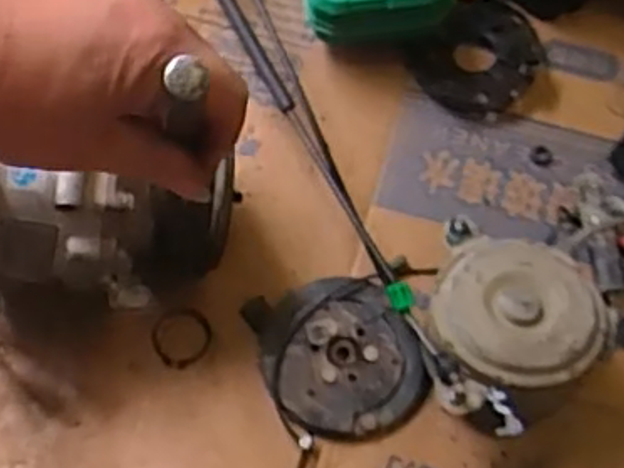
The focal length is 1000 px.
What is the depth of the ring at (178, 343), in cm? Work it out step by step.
Endpoints: (150, 337), (213, 337)
Actual size ~ 4.2 cm
Size in pixels = 213 - 150 = 63 px
Depth = focal length * actual size / size in pixels = 1000 * 4.2 / 63 = 66.7 cm
